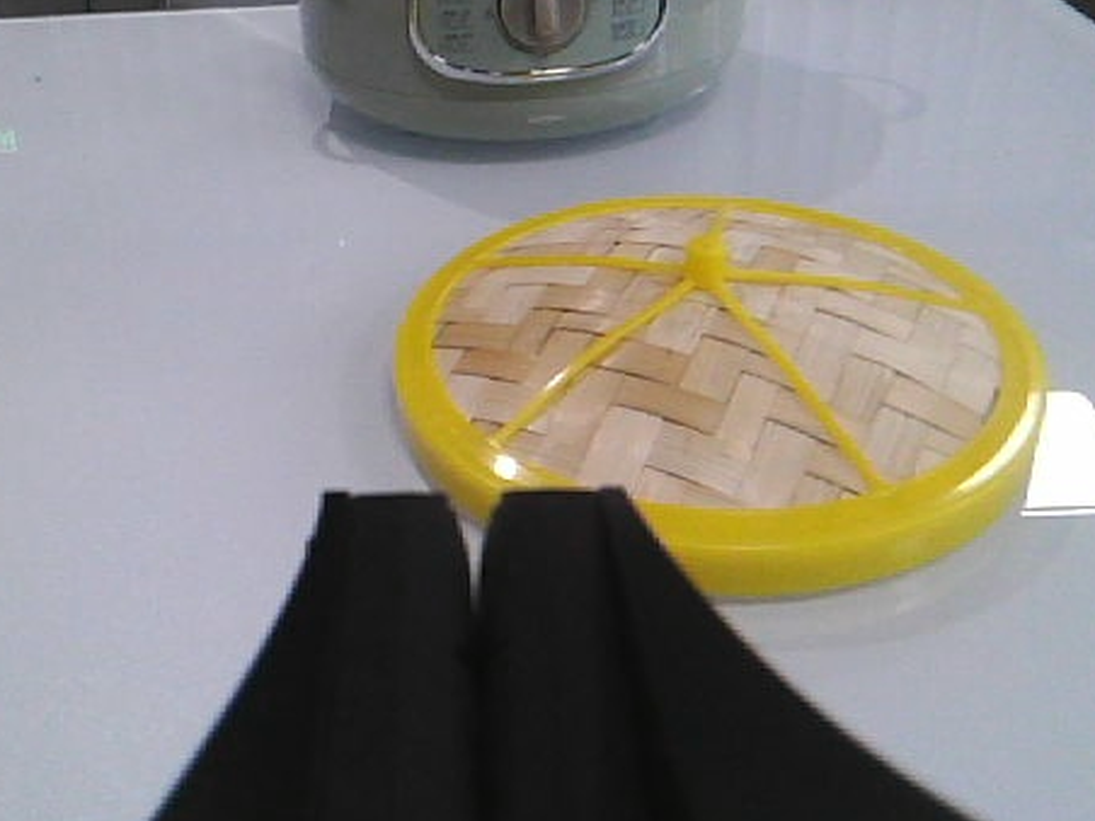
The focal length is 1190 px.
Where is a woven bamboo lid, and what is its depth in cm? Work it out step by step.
Pixel: (812, 395)
Edge pixels: (400, 397), (1042, 397)
Span in pixels = 1042 - 400 = 642 px
Actual span: about 20.5 cm
Depth = focal length * actual span / span in pixels = 1190 * 20.5 / 642 = 38.0 cm
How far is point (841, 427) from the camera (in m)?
0.36
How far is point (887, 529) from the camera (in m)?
0.33
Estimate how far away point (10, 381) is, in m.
0.46
